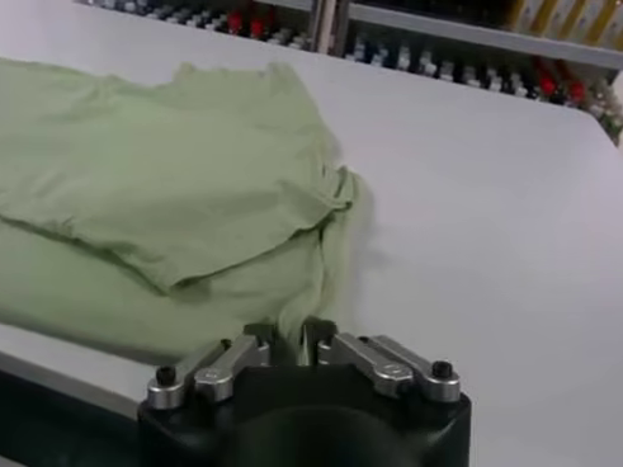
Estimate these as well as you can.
1. What distance is there between pixel (378, 234) and pixel (373, 90) in cm? Digits only.
29.2
2. What distance is there between pixel (619, 416) and pixel (59, 333) in cm? Digits only.
34.0
3. What distance is there between pixel (147, 274) and pixel (462, 102) in cm? Digits only.
48.9
4. closer to camera: pixel (59, 333) or pixel (355, 41)?
pixel (59, 333)
5. So how far away from us is pixel (378, 234) in this picture in cm? Digits only.
35.4
6. please estimate depth for pixel (619, 416)
Use cm. Digits only.
26.4
